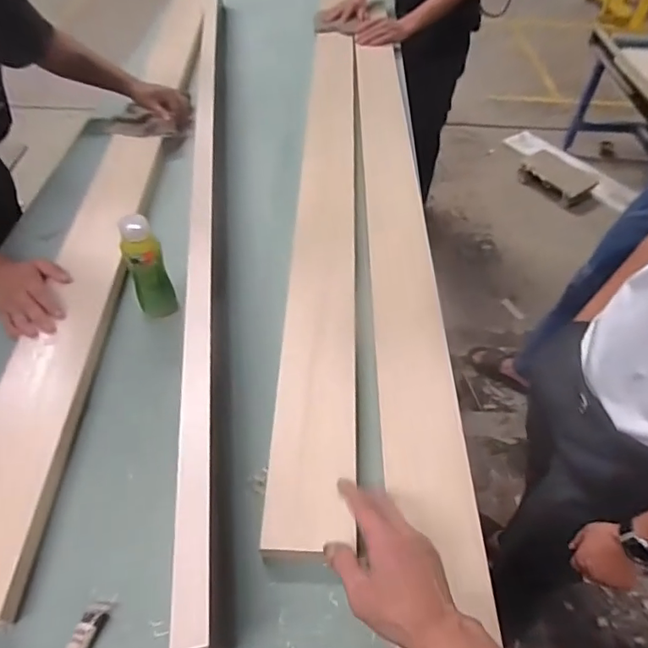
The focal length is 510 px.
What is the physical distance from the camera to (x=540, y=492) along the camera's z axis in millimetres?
877

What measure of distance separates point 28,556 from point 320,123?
102.4 cm

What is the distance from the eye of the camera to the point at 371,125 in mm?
1197

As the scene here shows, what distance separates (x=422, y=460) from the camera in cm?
64.6

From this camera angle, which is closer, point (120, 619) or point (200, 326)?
point (120, 619)

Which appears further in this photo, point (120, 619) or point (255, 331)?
point (255, 331)

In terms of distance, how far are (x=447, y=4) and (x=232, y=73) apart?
671 mm

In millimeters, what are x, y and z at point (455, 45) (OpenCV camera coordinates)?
(457, -968, 1755)

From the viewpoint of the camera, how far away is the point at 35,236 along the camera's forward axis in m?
0.967

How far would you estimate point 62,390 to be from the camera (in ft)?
2.266

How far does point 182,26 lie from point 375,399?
4.242 feet

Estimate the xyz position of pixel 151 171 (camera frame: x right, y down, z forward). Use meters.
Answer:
(-0.361, -0.319, 1.055)

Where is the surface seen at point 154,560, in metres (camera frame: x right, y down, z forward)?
(-0.200, 0.278, 0.595)

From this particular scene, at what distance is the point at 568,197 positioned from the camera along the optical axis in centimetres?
249.3

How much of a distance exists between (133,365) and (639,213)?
1201mm

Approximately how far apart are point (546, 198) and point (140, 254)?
240.1cm

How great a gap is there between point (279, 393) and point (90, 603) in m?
0.321

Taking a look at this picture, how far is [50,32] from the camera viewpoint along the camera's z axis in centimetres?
110.0

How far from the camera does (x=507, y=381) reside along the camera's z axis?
1.798 meters

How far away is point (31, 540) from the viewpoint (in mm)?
581

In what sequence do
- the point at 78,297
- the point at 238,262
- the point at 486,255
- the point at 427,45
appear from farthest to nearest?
the point at 486,255 > the point at 427,45 > the point at 238,262 > the point at 78,297

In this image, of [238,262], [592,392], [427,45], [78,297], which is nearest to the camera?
[592,392]
